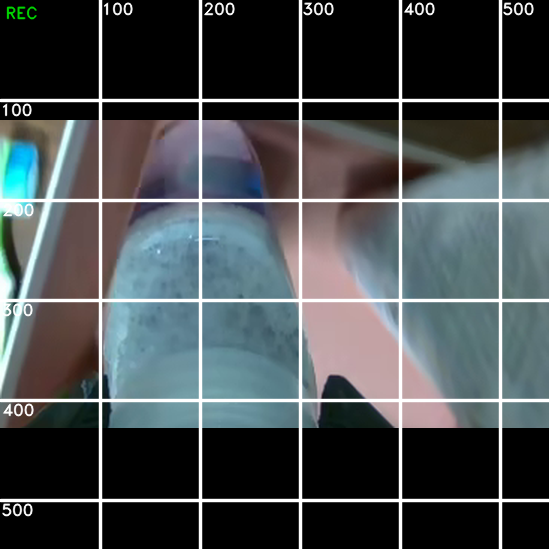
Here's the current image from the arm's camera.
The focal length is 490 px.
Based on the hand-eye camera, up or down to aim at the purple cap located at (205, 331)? Up
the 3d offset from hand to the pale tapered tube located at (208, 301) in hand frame Right by 0.000 m, then up by 0.027 m, then back by 0.001 m
